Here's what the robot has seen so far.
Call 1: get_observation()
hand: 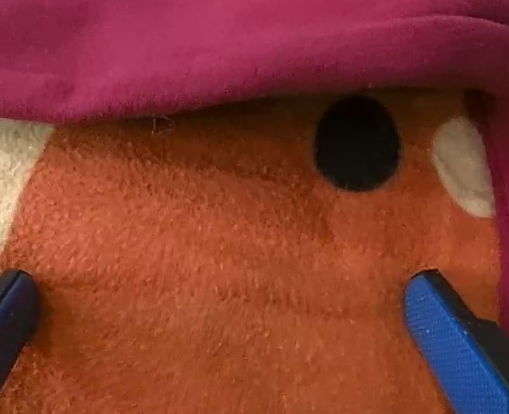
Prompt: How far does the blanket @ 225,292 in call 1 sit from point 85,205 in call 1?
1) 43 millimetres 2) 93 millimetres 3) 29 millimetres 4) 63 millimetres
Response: 1

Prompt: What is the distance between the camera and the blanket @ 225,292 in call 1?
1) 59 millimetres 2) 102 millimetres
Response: 2

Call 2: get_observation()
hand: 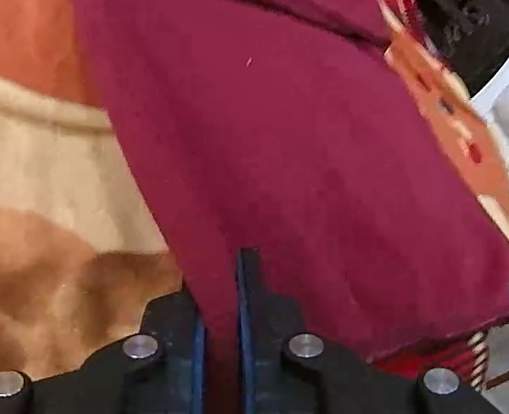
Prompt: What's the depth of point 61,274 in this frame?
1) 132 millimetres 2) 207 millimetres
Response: 1

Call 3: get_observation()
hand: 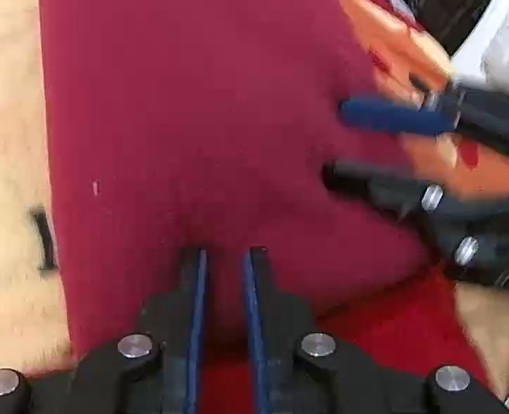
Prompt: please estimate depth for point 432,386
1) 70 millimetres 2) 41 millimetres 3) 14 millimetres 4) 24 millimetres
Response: 1

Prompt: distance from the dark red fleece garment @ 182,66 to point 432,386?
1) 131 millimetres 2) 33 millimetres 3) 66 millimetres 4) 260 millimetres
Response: 1

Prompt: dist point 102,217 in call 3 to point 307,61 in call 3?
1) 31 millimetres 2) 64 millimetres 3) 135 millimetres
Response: 3

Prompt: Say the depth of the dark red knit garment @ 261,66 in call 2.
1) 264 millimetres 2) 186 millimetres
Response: 1

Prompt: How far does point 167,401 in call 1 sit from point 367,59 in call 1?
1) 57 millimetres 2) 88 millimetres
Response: 2

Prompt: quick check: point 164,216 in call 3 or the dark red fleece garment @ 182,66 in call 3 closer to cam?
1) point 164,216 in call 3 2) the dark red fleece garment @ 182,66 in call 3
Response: 1

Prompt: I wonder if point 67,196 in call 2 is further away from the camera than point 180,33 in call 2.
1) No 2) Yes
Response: 1

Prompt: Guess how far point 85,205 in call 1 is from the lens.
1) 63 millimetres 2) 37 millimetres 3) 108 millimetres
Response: 3

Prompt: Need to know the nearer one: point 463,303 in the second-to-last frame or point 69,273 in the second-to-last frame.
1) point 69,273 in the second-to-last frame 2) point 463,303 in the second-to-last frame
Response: 1

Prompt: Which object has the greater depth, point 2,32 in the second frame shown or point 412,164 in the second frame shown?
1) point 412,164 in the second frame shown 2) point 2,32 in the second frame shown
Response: 1

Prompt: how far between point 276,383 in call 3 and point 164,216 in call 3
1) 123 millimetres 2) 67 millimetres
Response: 2

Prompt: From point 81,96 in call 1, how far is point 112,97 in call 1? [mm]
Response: 10 millimetres

